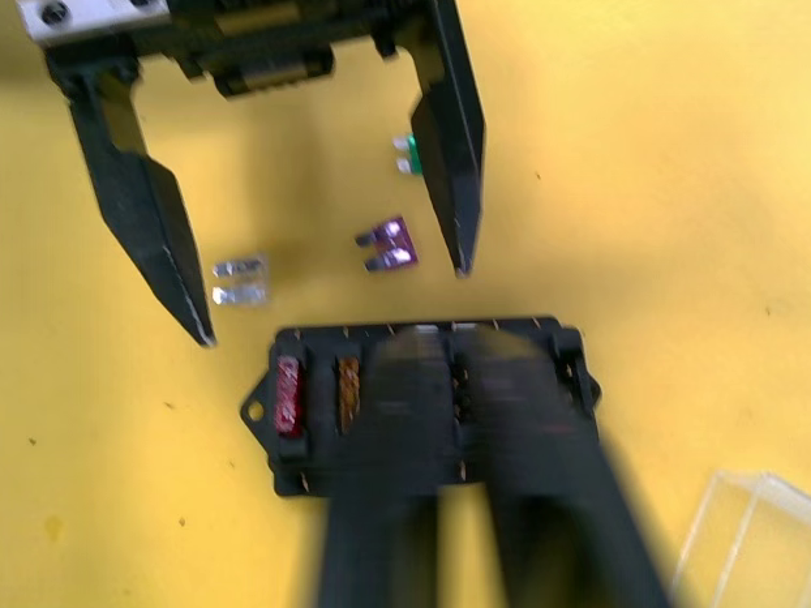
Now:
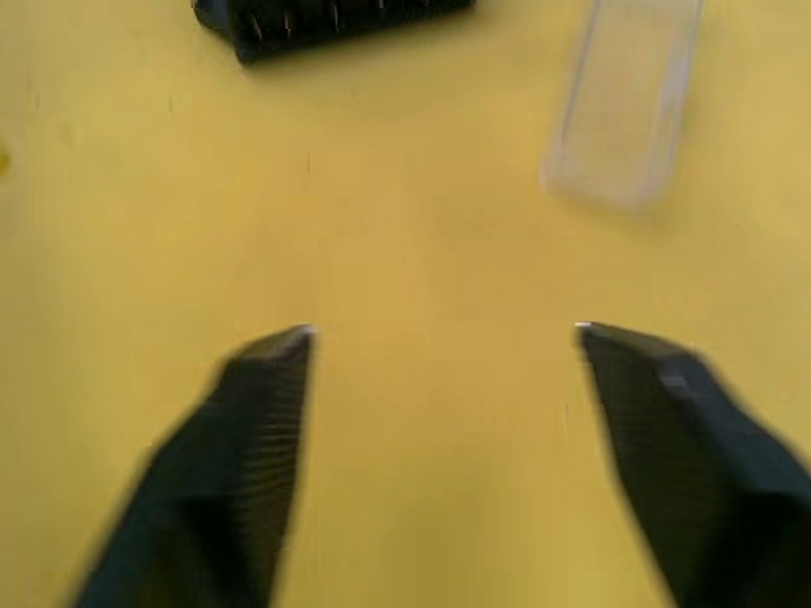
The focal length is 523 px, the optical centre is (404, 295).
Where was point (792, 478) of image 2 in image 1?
on the gripper
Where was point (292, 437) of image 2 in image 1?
on the gripper
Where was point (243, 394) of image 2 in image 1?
on the gripper
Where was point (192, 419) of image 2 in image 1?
on the gripper
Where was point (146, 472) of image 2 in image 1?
on the gripper
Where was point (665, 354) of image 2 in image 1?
on the gripper
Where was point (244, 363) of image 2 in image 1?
on the gripper
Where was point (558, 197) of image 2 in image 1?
out of view
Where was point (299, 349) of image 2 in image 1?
on the gripper
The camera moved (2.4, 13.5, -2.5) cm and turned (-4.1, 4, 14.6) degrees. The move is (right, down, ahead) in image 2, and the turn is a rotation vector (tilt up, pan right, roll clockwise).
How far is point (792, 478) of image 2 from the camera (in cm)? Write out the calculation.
Match in image 1: it moves with the camera, so can't triangulate
Depth ~ 6.1 cm
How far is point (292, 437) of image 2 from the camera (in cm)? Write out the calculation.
Match in image 1: it moves with the camera, so can't triangulate
Depth ~ 8.4 cm
